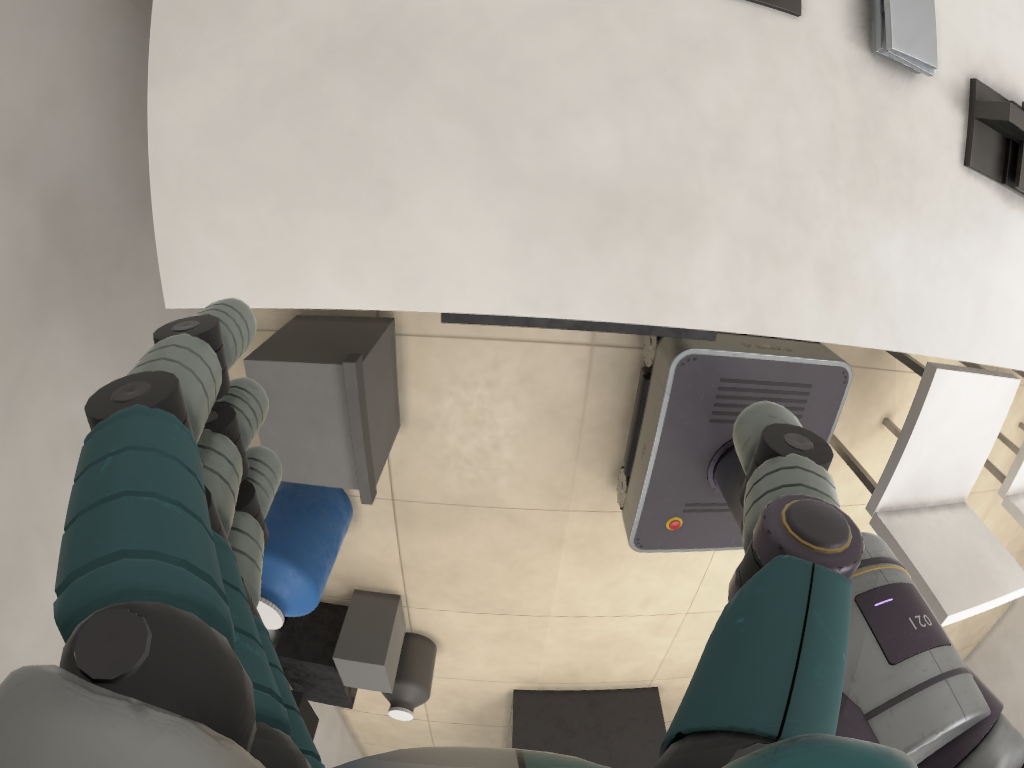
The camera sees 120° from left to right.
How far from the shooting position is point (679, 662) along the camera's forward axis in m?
2.067

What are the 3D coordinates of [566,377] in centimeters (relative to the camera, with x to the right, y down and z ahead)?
(15.5, -1.8, 138.3)

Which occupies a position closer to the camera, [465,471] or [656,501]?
[656,501]

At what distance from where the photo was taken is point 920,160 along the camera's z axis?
385 mm

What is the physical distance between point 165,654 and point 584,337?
4.322 feet

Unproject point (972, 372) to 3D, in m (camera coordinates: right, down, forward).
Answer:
(1.148, -0.029, 0.836)

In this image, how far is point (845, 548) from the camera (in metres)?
0.109

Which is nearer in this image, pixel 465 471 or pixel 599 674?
pixel 465 471

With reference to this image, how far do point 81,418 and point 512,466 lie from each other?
1219 millimetres

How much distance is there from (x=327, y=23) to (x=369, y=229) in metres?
0.219

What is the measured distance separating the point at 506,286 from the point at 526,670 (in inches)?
85.90

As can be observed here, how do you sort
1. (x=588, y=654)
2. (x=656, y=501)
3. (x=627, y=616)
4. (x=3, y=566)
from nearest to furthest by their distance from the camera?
(x=3, y=566) < (x=656, y=501) < (x=627, y=616) < (x=588, y=654)

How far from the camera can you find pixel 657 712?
203.3 centimetres

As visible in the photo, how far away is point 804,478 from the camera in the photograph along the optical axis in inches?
5.55

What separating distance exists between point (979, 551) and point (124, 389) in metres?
1.606

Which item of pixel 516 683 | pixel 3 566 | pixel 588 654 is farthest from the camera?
pixel 516 683

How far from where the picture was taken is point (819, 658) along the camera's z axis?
78 mm

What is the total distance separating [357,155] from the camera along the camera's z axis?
41.9cm

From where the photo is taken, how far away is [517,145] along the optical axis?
415 millimetres

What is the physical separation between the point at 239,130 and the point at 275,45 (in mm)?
96

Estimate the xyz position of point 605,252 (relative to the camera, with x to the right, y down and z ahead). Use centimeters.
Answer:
(9.1, -12.8, 45.9)

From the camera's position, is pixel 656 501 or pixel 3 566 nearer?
pixel 3 566

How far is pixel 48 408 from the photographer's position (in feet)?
2.221
